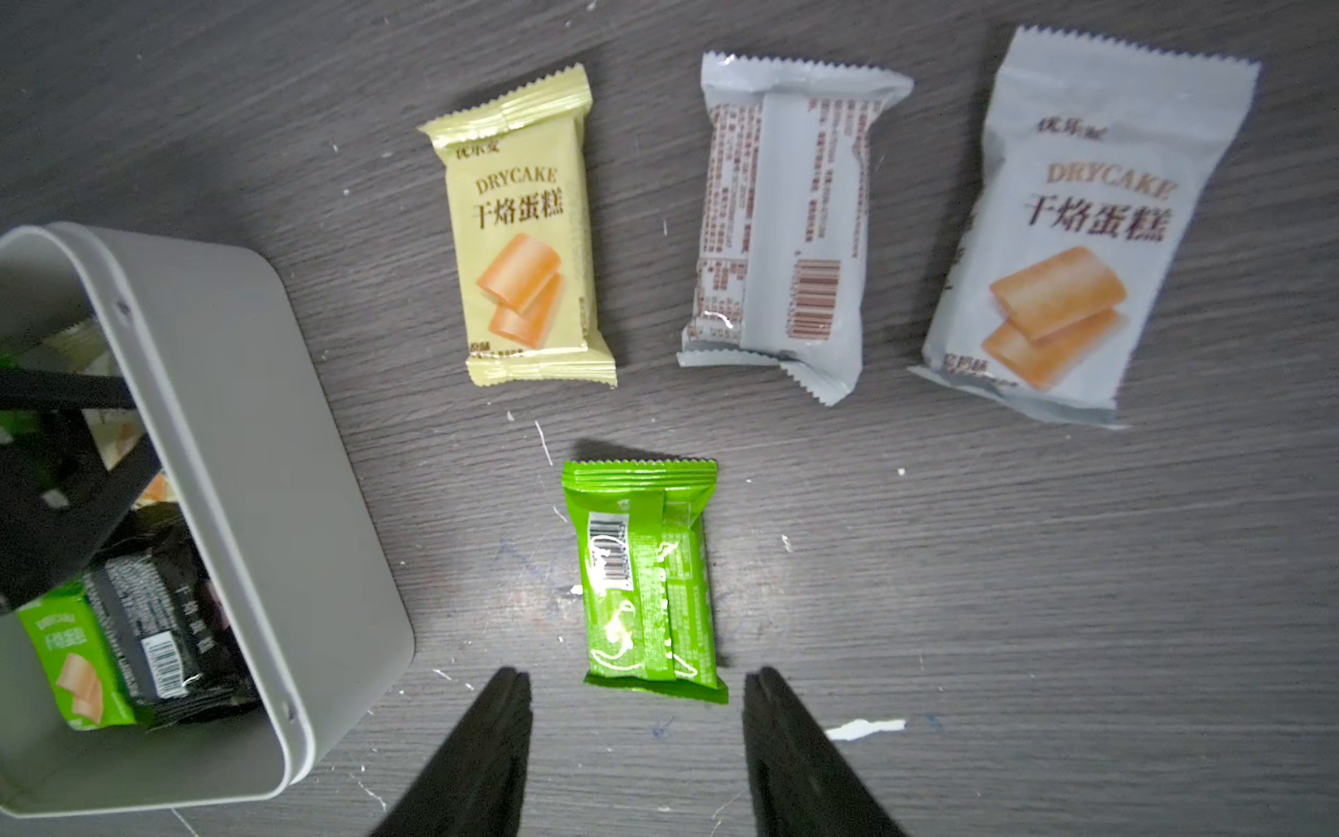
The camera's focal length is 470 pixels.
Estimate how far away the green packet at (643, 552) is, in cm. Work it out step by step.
True size ≈ 8.0 cm
Edges: (639, 461), (650, 691)
Apparent size = sqrt((650 - 639)^2 + (691 - 461)^2) = 230 px
Depth = focal length * true size / apparent size = 470 * 8.0 / 230 = 16.3 cm
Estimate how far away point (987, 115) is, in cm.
12.4
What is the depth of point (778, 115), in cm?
12.6
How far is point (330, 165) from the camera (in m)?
0.175
